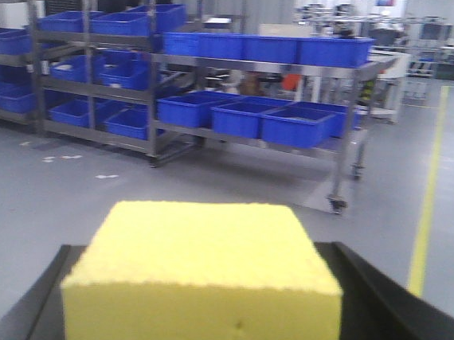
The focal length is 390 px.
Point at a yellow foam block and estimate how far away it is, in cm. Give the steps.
Pixel: (201, 280)
Edges: (61, 283), (338, 283)
Apparent span = 338 - 61 = 277 px
True span ≈ 5.2 cm
Depth = focal length × true span / apparent span = 390 × 5.2 / 277 = 7.3 cm
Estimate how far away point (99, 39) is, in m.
2.936
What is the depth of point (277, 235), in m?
0.092
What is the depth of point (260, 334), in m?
0.074
